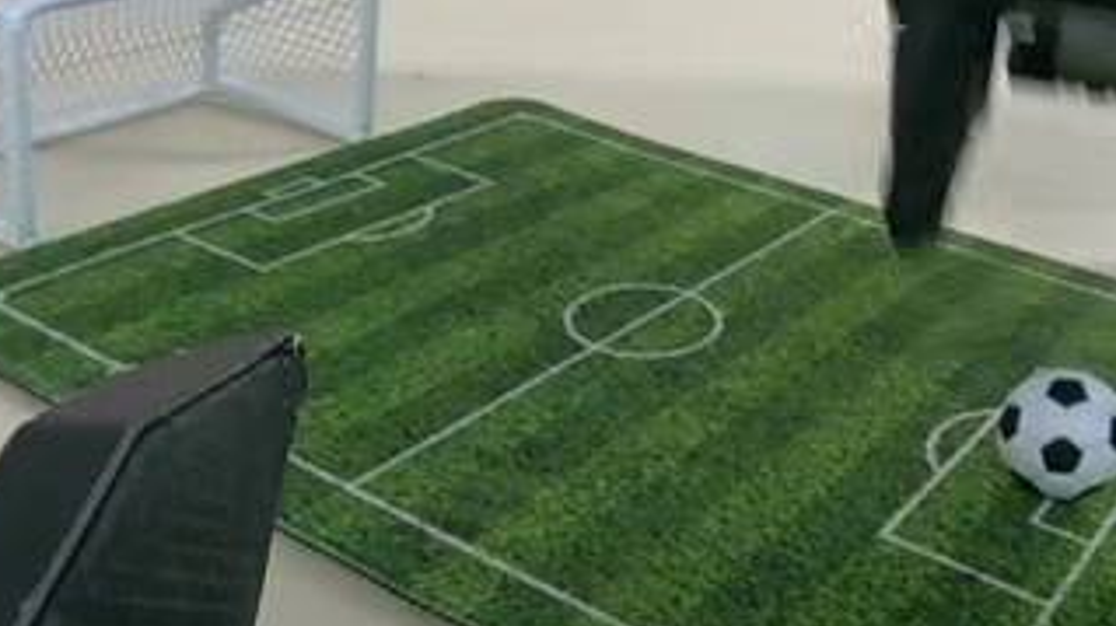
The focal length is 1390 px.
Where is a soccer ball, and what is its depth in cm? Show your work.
Location: (1068, 428)
Edges: (1018, 387), (1110, 478)
Apparent size = √((1110 − 1018)² + (478 − 387)²) = 129 px
Real size ≈ 2.2 cm
Distance = focal length × real size ÷ apparent size = 1390 × 2.2 ÷ 129 = 23.7 cm
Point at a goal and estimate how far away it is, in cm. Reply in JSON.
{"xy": [267, 33], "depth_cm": 40.7}
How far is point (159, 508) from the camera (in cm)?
7.4
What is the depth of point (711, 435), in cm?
24.7
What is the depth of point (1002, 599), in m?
0.210
